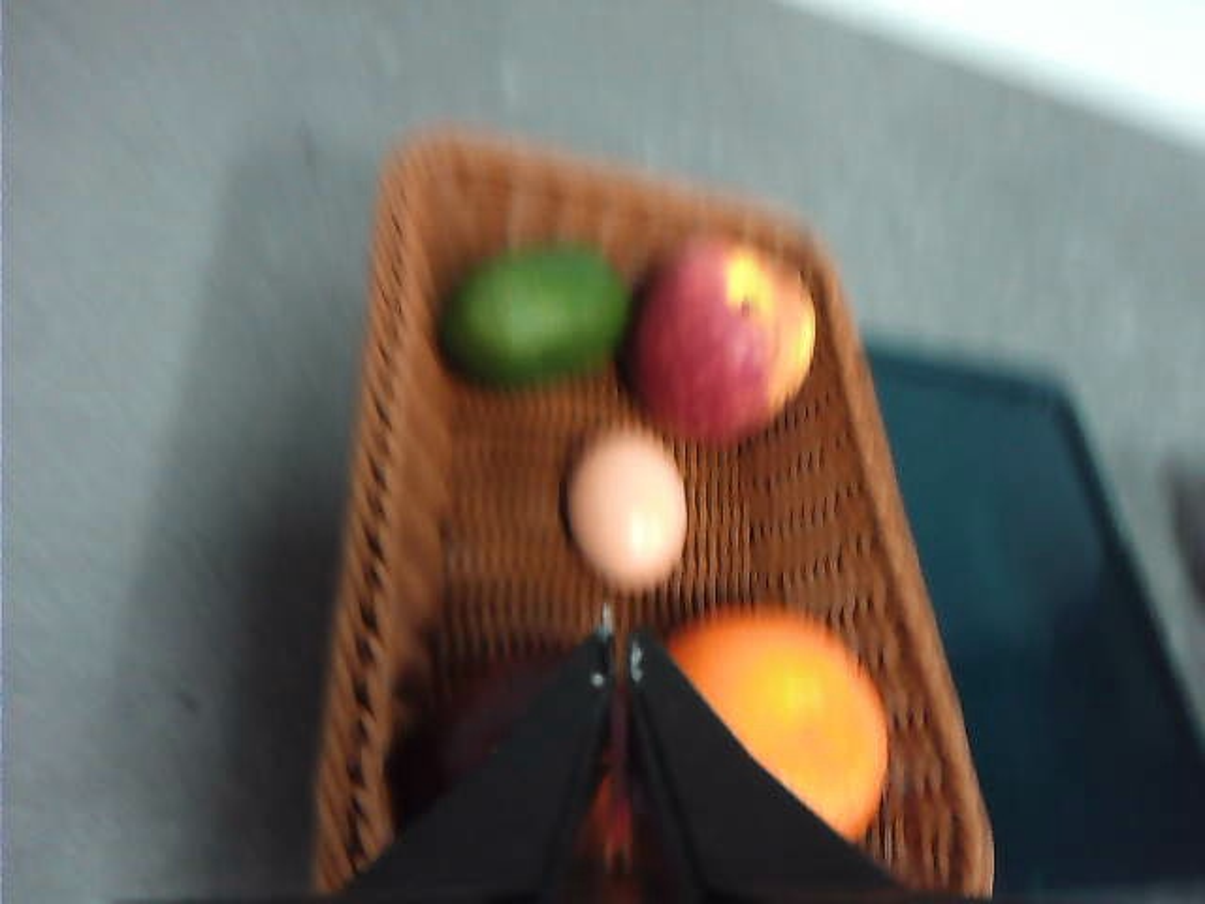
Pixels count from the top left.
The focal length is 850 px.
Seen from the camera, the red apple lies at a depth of 315 mm.
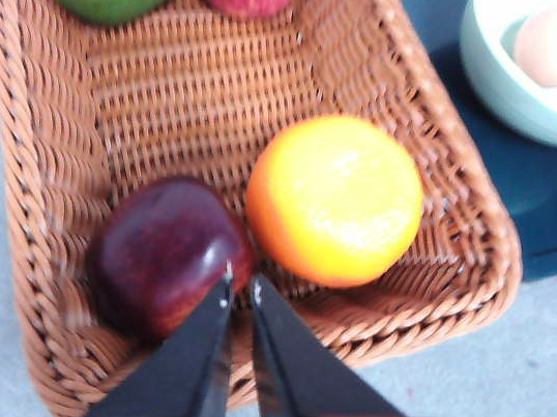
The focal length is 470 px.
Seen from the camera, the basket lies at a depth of 273 mm.
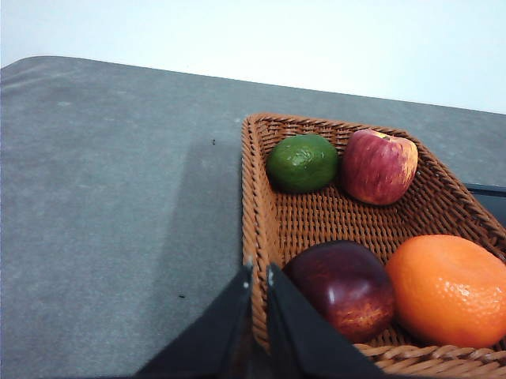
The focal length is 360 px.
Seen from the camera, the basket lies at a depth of 324 mm.
